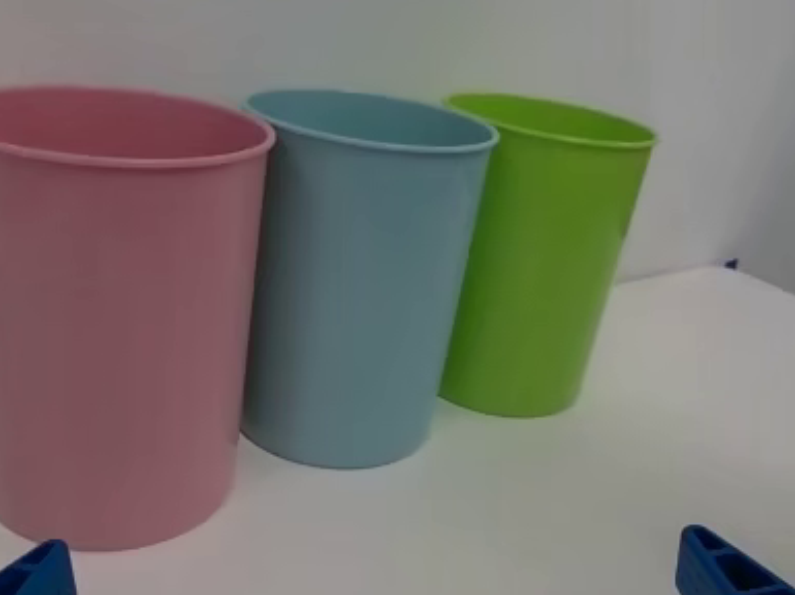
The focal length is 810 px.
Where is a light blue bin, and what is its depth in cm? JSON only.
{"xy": [366, 234], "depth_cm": 47.7}
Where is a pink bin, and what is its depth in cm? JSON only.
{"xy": [108, 279], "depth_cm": 38.0}
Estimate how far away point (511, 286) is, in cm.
60.1
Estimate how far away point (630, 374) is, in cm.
74.7
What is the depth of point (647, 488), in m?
0.585
